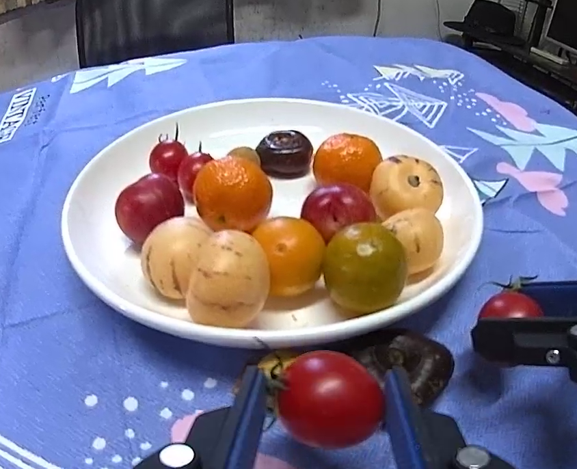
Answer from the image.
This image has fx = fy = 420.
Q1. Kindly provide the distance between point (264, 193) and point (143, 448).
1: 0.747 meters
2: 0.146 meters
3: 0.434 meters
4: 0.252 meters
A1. 2

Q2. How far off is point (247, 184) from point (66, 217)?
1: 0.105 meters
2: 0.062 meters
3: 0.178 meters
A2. 1

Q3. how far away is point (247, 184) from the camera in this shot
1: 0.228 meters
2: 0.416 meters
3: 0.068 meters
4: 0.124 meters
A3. 1

